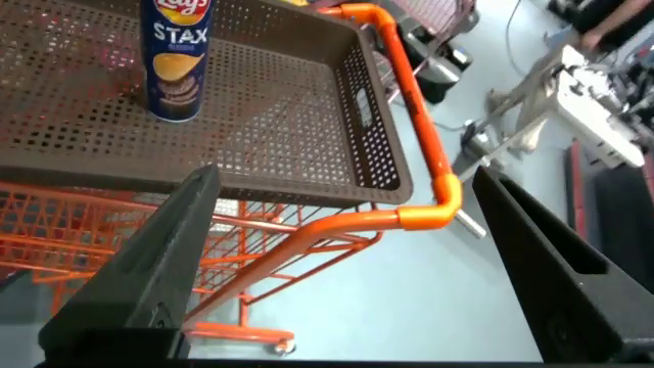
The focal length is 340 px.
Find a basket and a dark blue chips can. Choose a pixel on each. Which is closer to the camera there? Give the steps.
Basket: pixel (291, 128), depth ≈ 49.1 cm
Dark blue chips can: pixel (176, 19), depth ≈ 31.6 cm
Depths: 31.6 < 49.1
Closer to the camera: dark blue chips can
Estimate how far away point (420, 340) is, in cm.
131.7
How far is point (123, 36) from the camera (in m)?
0.466
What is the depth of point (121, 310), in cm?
6.5
